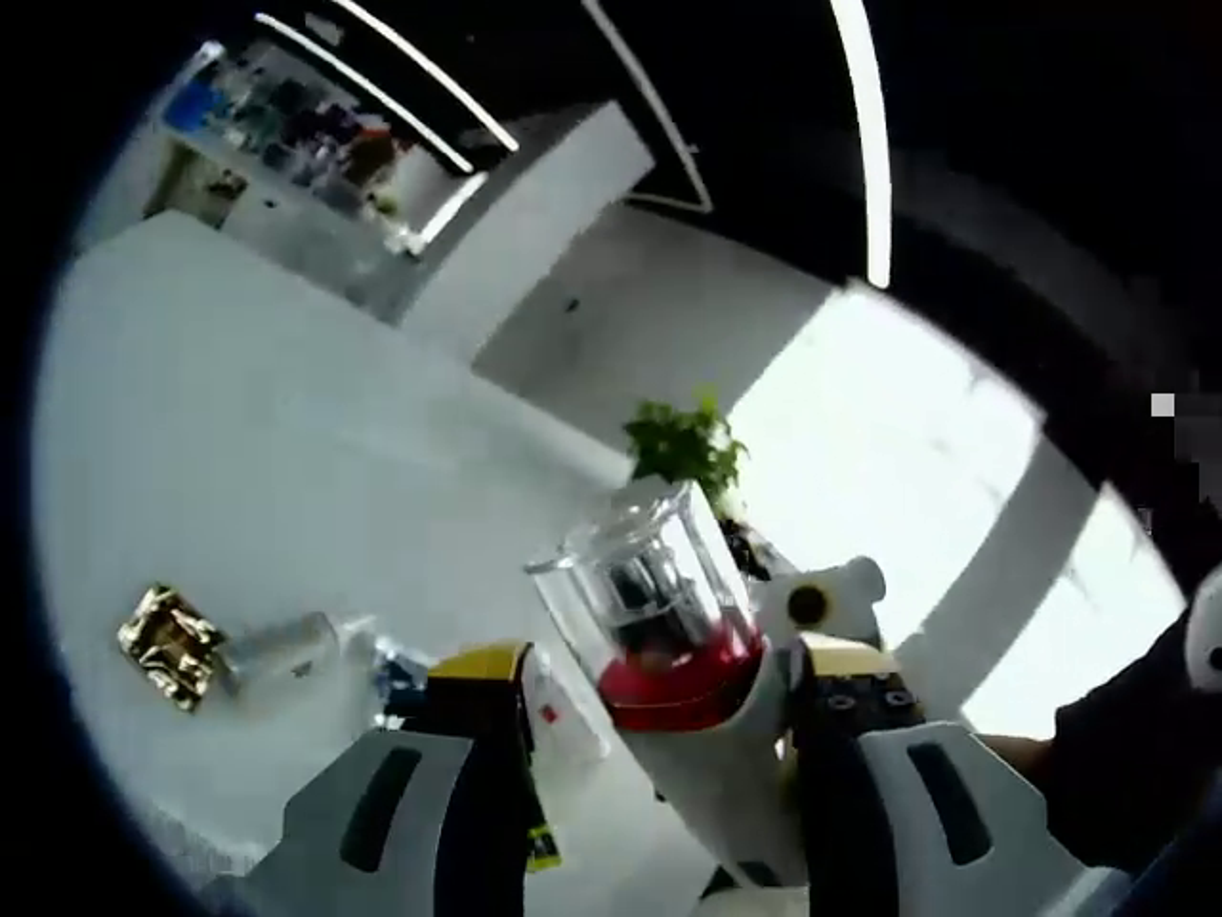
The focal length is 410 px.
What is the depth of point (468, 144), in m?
3.14
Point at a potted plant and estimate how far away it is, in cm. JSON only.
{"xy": [684, 444], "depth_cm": 98.4}
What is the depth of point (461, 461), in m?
0.57
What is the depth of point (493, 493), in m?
0.57
